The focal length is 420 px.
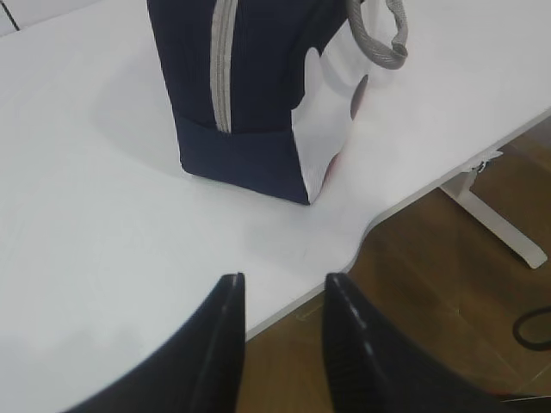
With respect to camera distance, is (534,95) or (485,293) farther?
(485,293)

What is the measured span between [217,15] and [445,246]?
1.114 meters

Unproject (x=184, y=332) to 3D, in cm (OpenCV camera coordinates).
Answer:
(-1.8, 2.8, 8.6)

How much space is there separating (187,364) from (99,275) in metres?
0.349

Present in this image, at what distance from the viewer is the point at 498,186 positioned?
1.321m

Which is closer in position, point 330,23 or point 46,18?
point 330,23

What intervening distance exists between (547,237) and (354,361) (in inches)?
52.86

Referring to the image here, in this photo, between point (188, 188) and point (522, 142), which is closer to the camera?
point (188, 188)

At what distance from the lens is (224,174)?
16.44 inches

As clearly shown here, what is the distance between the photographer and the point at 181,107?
35.8cm

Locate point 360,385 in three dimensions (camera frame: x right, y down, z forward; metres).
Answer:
(0.015, 0.035, 0.077)

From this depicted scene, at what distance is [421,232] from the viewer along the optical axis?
4.117 feet

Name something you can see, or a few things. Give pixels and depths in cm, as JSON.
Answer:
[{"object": "white table leg", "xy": [491, 214], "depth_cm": 123.7}]

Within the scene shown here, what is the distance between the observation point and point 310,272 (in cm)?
37.5

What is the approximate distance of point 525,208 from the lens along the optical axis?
49.64 inches

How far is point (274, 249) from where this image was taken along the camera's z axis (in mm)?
390

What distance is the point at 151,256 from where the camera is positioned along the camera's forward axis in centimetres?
39.6

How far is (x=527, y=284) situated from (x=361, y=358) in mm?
1259
